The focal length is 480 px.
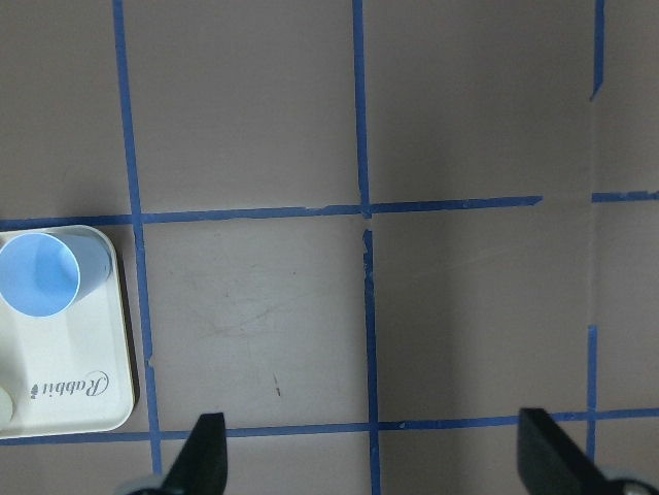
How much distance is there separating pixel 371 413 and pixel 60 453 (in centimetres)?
35.1

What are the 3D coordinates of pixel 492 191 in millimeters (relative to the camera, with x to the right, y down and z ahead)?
(167, -58, 501)

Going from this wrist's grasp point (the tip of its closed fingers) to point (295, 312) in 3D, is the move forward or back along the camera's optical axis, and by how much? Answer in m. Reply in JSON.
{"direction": "forward", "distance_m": 0.354}

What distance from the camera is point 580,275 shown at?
20.17 inches

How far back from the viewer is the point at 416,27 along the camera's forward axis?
0.482 meters

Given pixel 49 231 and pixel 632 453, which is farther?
pixel 632 453

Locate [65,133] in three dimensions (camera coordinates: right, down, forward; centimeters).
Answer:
(-27.8, -11.7, 49.1)

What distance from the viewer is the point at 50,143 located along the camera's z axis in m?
0.492

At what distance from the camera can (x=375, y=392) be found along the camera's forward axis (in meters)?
0.525

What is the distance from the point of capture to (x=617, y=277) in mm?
513

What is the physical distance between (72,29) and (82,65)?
3.6 cm

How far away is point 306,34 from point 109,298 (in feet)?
1.130

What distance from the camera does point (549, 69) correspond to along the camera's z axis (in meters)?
0.488

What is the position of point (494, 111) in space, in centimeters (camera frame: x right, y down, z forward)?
(16.6, -13.9, 49.2)

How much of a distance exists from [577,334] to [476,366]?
11.5 centimetres

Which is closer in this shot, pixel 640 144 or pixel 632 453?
pixel 640 144

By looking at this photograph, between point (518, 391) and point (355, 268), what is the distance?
227 millimetres

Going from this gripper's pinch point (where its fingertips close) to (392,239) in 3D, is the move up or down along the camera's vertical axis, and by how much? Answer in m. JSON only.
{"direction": "up", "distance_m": 0.066}

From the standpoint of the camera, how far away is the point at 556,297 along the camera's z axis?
1.689 feet

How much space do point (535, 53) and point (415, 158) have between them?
6.35 inches

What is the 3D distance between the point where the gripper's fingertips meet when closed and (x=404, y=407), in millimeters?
392

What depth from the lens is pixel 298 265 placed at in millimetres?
509

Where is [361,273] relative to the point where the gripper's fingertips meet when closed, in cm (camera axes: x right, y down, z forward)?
(1.8, -2.9, 35.0)

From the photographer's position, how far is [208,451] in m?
0.126
